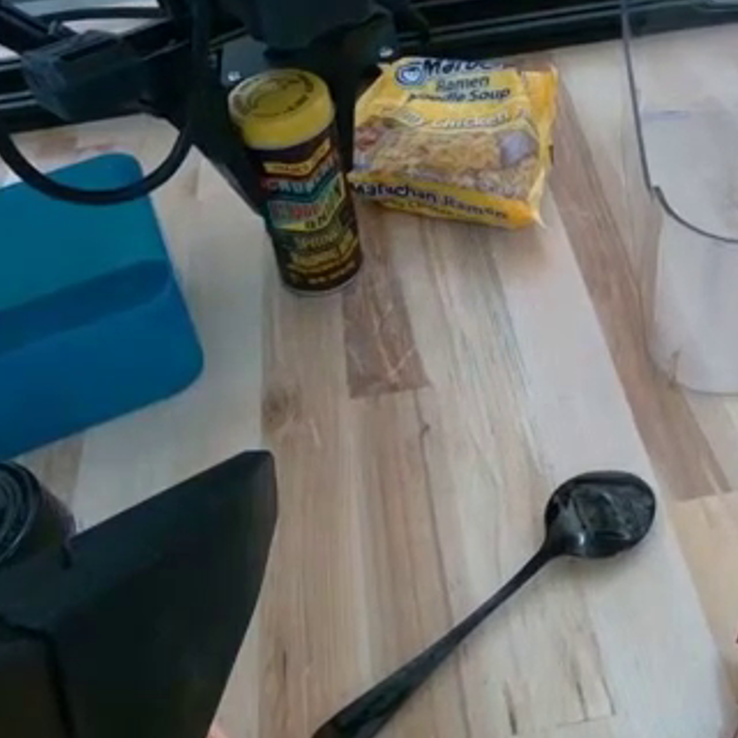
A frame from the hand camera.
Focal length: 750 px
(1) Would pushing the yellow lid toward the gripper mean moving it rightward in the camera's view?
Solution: yes
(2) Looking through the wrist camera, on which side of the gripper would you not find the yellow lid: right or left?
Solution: right
